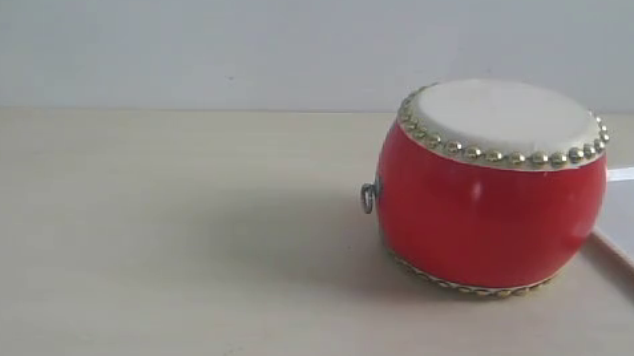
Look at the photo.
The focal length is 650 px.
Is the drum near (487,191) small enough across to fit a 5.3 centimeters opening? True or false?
false
